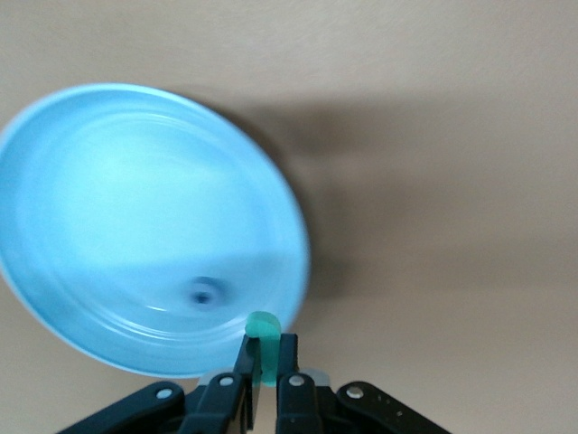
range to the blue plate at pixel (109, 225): 22.9 cm
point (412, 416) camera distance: 9.8 cm
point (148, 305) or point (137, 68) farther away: point (148, 305)
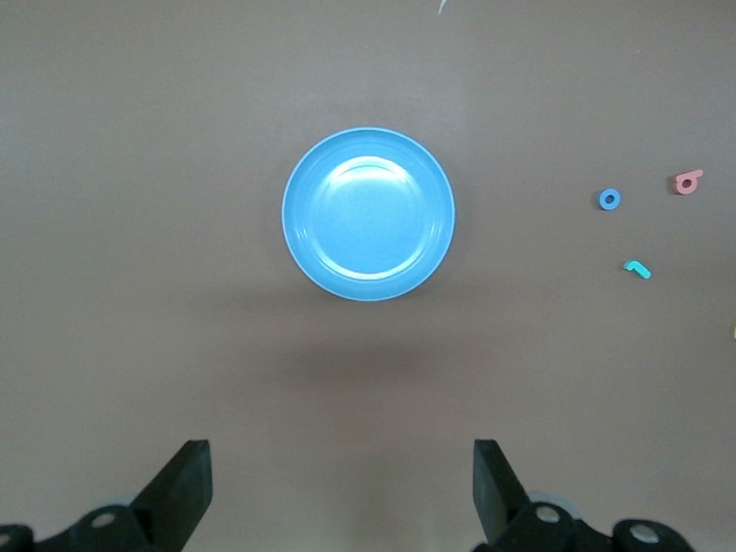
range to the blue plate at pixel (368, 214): 52.8 cm
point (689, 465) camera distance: 60.8 cm
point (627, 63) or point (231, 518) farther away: point (231, 518)
